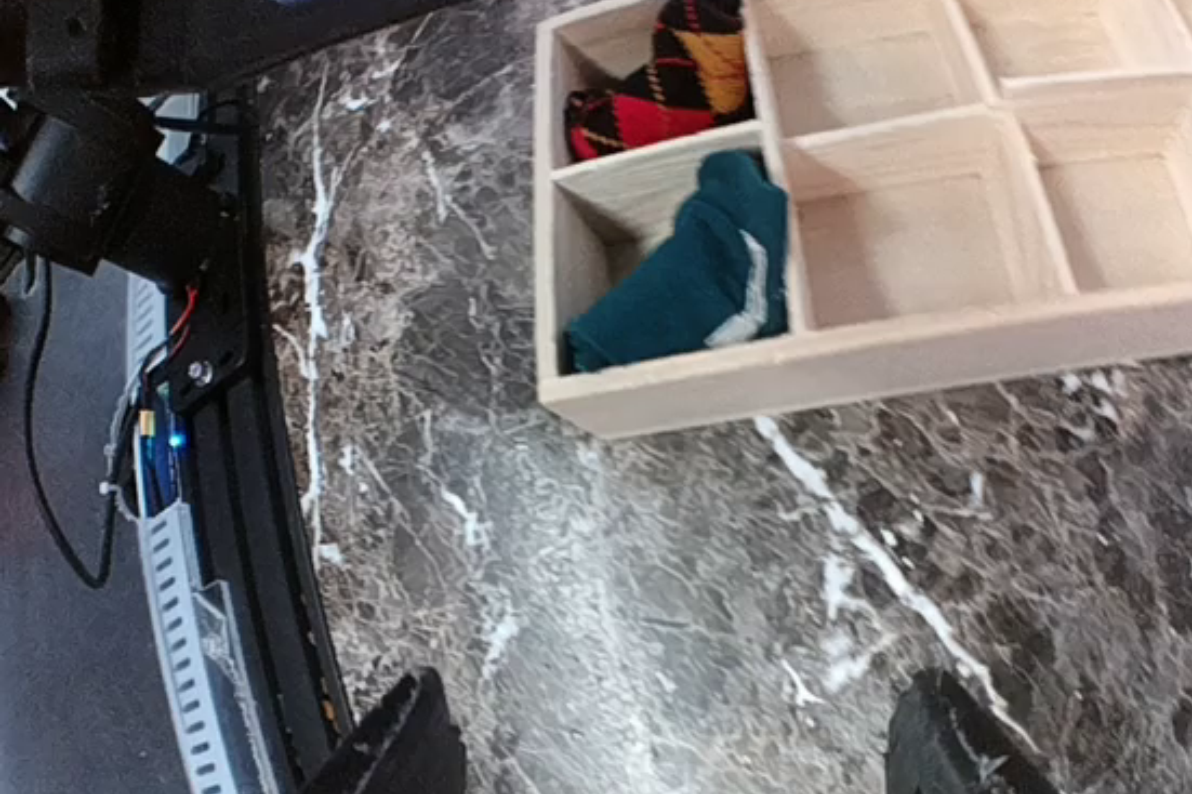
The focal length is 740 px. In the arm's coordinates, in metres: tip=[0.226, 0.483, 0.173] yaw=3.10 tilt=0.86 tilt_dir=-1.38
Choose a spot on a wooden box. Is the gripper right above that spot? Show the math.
Wooden box: pixel (1061, 150)
Where the gripper would land: (812, 654)
Offset right in the picture ≈ 0.102 m
Offset up in the picture ≈ 0.168 m
Picture right, in the arm's axes = (cos(yaw), sin(yaw)) = (cos(3.10), sin(3.10)) = (-0.999, 0.042)
Picture up, in the arm's axes = (-sin(yaw), cos(yaw)) = (-0.042, -0.999)
Move = offset right × picture right + offset up × picture up = 0.102 × (-0.999, 0.042) + 0.168 × (-0.042, -0.999) = (-0.109, -0.164) m
Goal = tip + move = (0.226, 0.483) + (-0.109, -0.164) = (0.117, 0.319) m
Length of the move = √((-0.109)² + (-0.164)²) = 0.197 m
Lined up (within 0.02 m)? 0.197 ≥ 0.02, so no
